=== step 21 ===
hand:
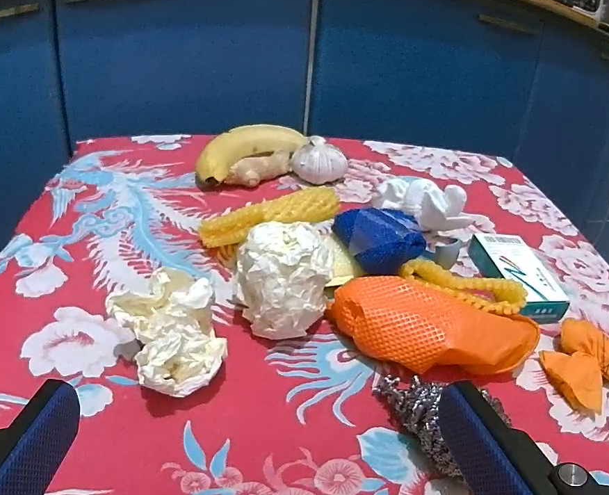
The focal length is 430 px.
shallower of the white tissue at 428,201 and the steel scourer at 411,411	The steel scourer.
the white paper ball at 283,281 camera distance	223 millimeters.
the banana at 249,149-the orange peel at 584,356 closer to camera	The orange peel.
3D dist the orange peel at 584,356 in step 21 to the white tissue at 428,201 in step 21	168 millimeters.
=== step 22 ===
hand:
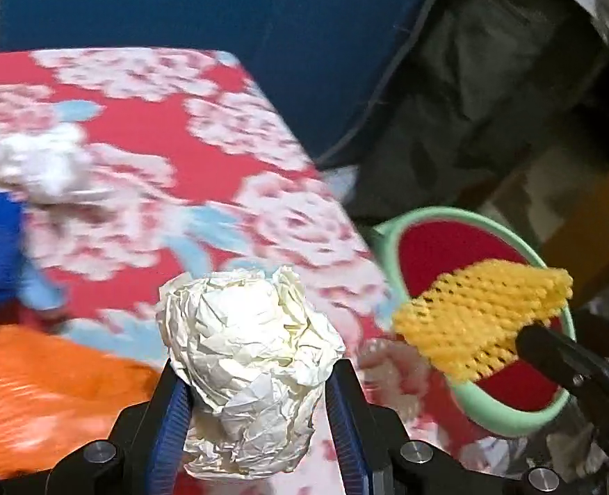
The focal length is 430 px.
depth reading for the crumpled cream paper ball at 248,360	98 millimeters.
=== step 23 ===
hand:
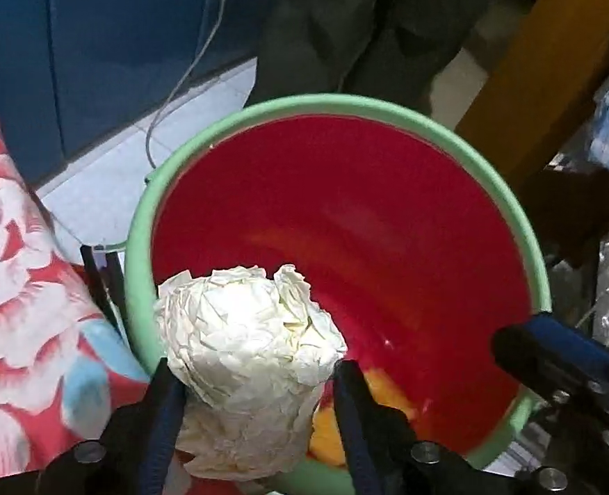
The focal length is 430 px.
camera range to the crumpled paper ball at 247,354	96 millimeters.
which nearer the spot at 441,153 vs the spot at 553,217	The spot at 441,153.
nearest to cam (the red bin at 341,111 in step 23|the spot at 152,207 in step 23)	The spot at 152,207 in step 23.
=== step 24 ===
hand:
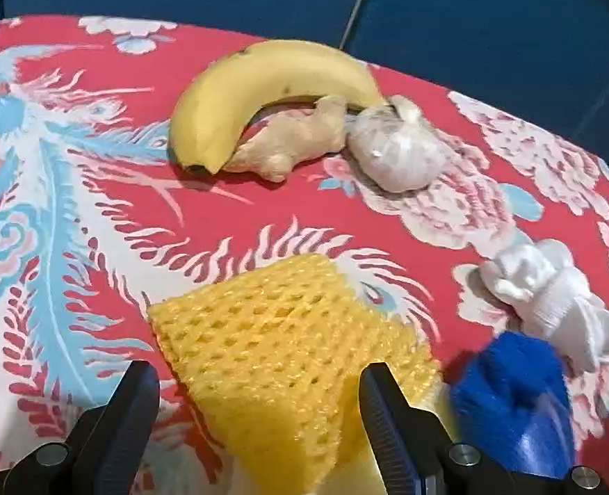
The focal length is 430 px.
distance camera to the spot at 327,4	403 millimeters.
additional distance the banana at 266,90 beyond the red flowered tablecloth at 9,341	88 millimeters.
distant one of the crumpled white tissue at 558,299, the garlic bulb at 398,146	The garlic bulb.
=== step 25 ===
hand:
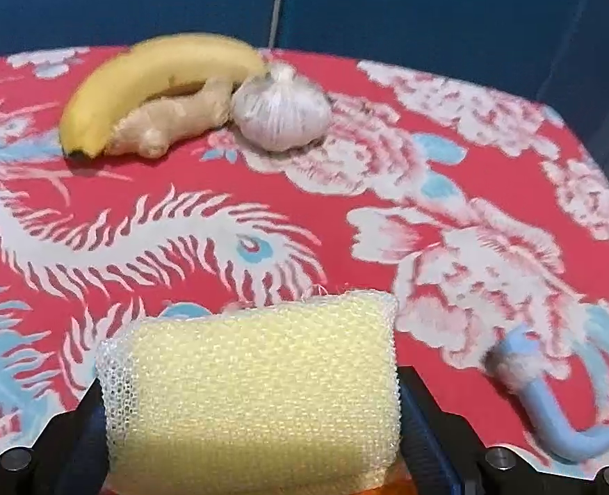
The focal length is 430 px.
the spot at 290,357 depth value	103 millimeters.
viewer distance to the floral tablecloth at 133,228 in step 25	182 millimeters.
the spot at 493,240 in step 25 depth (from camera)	221 millimeters.
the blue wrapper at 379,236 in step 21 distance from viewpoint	261 millimeters.
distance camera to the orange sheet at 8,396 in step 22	128 millimeters.
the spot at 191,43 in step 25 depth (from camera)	242 millimeters.
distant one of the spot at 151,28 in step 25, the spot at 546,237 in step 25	The spot at 151,28 in step 25.
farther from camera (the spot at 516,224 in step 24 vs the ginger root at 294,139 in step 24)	The spot at 516,224 in step 24.
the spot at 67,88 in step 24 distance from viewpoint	214 millimeters.
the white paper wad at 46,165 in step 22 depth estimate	196 millimeters.
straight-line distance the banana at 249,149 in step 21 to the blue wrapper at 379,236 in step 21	224 millimeters.
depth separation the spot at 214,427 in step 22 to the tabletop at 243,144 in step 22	240 millimeters.
